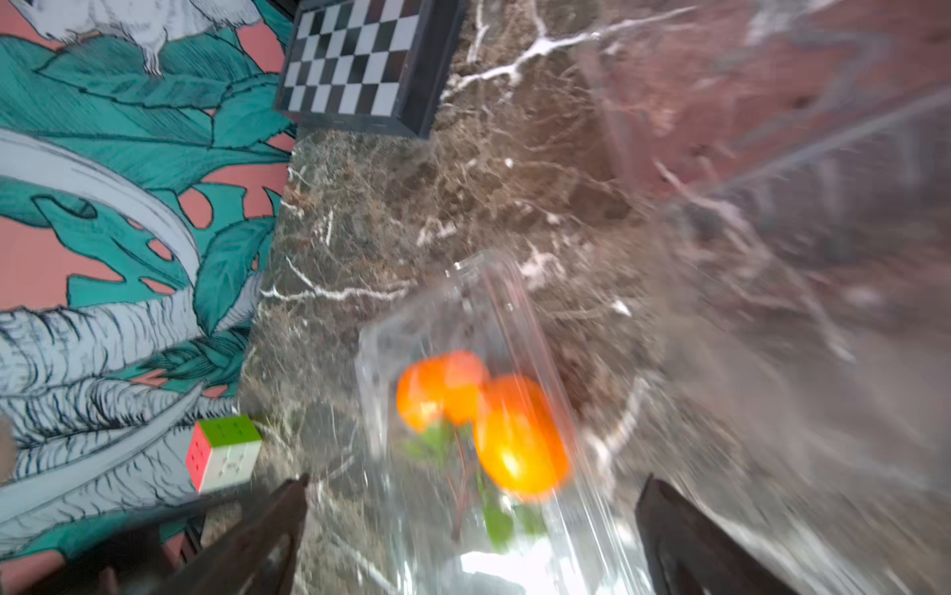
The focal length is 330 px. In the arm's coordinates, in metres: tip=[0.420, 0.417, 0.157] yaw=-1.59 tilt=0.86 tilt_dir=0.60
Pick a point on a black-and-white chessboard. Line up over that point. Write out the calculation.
Black-and-white chessboard: at (371, 50)
Going straight down, the gripper lands at: (596, 434)
Offset right in the image ≈ -0.172 m
Offset up in the image ≈ 0.317 m
Image right, in the arm's axes = (cos(yaw), sin(yaw)) = (cos(-1.59), sin(-1.59)) = (-0.019, -1.000)
Image up, in the arm's axes = (-sin(yaw), cos(yaw)) = (1.000, -0.019)
Move = offset right · image right + offset up · image up = -0.172 · (-0.019, -1.000) + 0.317 · (1.000, -0.019) = (0.320, 0.166) m
Target = tip + move = (0.420, 0.417) + (0.320, 0.166) = (0.740, 0.583) m
Distance to move = √(0.320² + 0.166²) = 0.360 m
Lined up before the move (within 0.02 m)? 0.360 ≥ 0.02, so no
